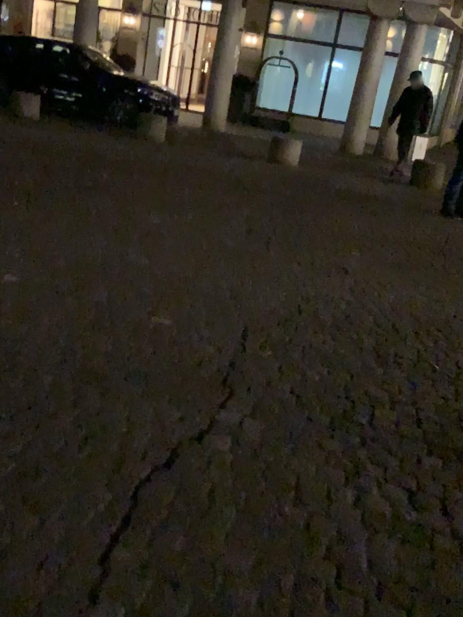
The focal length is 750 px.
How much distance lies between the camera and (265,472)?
242 centimetres

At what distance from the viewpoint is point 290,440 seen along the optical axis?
2670 mm

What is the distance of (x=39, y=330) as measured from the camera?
3190 millimetres

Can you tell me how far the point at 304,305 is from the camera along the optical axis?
168 inches

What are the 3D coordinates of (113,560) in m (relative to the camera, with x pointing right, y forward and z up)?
(-0.29, 1.85, -0.63)

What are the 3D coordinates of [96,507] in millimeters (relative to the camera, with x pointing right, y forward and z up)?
(-374, 2052, -550)

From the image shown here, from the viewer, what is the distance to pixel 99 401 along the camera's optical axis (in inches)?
105

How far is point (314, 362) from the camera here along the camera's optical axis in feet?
11.3

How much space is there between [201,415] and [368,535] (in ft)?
2.59

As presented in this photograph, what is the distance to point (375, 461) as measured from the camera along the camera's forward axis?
2.64 metres

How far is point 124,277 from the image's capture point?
419cm

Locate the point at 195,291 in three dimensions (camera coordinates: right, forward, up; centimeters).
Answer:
(-20, 418, 9)

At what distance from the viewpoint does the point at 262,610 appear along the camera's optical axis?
178 centimetres
